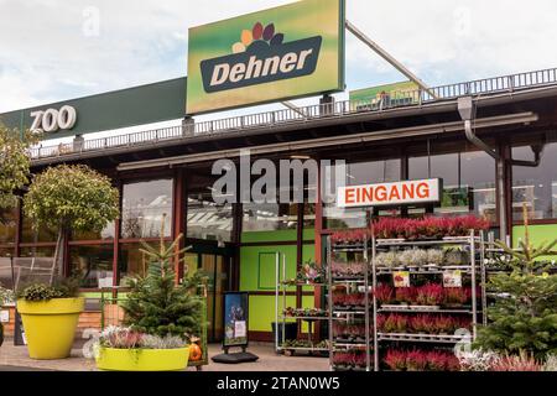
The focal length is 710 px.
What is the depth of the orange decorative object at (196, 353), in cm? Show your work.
Opposite edges: (195, 343), (195, 361)
Actual span ≈ 25.1 cm
Span in the image = 361 − 343 = 18 px
Depth = focal length × actual span / span in the image = 710 × 25.1 / 18 = 990.1 cm
